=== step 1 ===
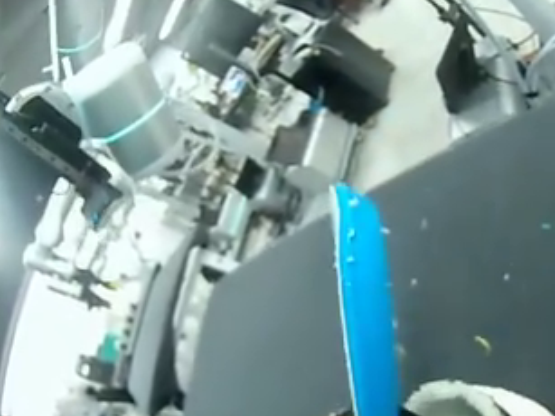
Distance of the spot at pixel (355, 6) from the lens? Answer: 3.73 metres
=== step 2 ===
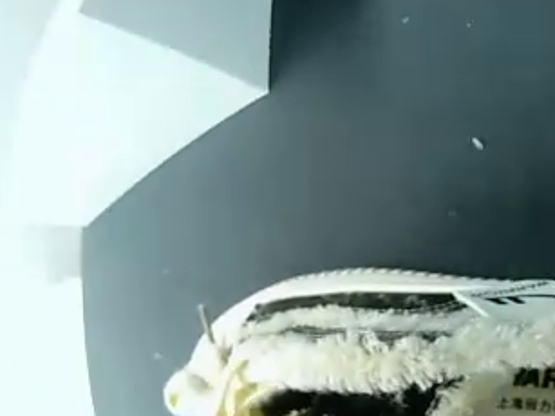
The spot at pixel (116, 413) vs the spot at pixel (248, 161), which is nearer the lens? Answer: the spot at pixel (248, 161)
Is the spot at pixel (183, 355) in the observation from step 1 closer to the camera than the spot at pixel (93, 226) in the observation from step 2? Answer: no
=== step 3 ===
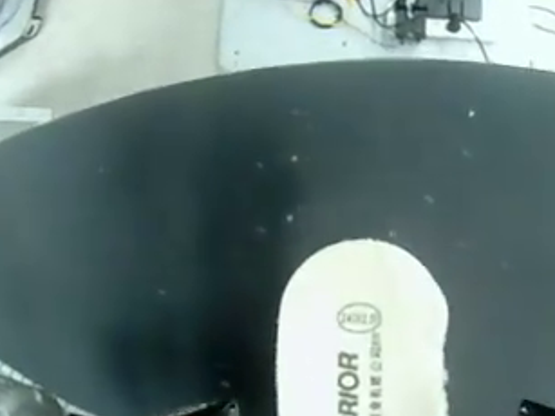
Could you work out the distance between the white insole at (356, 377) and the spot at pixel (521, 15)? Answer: 1.03 metres
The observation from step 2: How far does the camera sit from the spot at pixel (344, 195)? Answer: 0.20 metres
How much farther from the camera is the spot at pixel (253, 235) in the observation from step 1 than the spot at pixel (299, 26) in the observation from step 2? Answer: 2.79 metres
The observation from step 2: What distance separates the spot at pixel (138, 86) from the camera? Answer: 0.22 metres
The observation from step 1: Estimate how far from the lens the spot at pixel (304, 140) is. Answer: 2.08 metres
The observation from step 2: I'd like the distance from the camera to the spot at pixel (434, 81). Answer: 0.17 metres
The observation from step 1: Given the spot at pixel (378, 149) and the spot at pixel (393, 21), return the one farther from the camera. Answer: the spot at pixel (393, 21)
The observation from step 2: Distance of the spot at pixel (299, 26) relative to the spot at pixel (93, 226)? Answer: 0.37 metres
